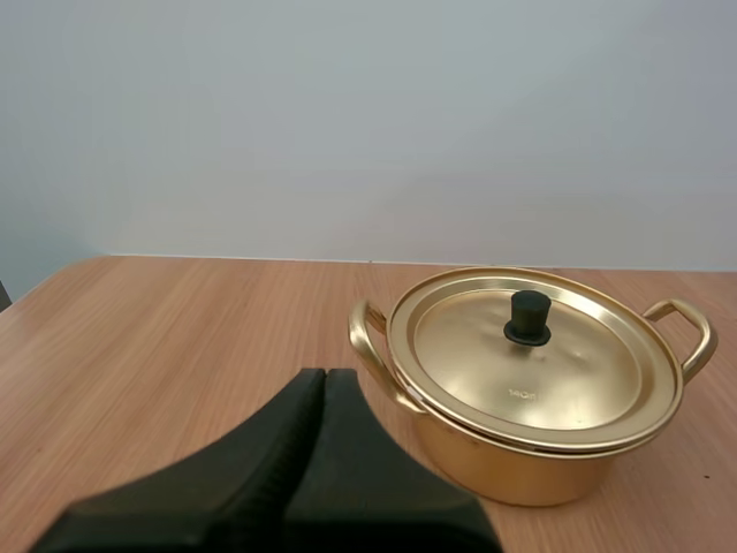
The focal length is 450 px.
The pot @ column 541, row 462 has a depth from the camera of 22 centimeters.
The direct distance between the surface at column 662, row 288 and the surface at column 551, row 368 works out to 31 centimeters.
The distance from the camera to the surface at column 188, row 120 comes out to 44 centimeters.
